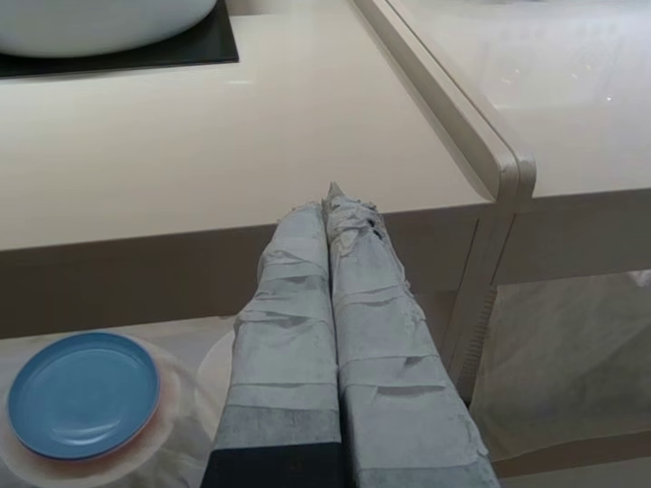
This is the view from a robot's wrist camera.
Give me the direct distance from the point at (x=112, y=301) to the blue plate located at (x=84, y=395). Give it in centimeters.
39.8
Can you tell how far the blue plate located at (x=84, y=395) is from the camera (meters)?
0.749
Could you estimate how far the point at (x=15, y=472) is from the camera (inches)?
26.2
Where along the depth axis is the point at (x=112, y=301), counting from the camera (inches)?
16.7
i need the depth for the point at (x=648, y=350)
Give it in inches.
32.1
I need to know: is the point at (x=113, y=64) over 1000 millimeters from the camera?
no
